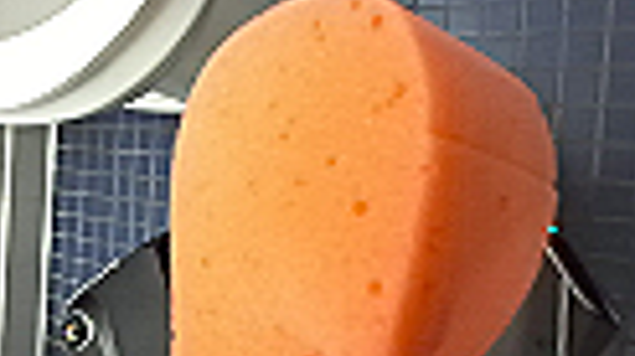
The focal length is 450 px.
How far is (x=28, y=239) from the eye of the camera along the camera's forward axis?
1.05 meters

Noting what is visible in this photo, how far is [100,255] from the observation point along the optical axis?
99.4 cm

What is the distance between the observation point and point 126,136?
964 mm

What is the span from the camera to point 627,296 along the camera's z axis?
63.0 centimetres

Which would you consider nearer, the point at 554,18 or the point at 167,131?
the point at 554,18

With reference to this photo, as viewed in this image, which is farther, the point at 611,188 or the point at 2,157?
the point at 2,157

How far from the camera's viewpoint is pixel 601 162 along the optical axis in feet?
2.10

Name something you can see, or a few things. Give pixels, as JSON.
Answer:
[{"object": "sponge", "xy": [358, 183]}]

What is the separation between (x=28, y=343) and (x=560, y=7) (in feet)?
4.27

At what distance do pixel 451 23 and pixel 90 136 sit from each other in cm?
79.9

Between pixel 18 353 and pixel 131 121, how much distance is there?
0.64 m

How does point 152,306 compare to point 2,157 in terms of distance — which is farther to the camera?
point 2,157

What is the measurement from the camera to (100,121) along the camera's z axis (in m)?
0.99

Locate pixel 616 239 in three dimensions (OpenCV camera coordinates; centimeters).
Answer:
(40.8, 8.5, 63.5)

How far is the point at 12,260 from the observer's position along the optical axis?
3.361 feet

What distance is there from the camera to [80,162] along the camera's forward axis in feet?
3.34

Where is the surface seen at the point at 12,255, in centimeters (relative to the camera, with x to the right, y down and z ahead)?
(-72.3, 18.4, 102.4)

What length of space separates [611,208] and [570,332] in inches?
12.78
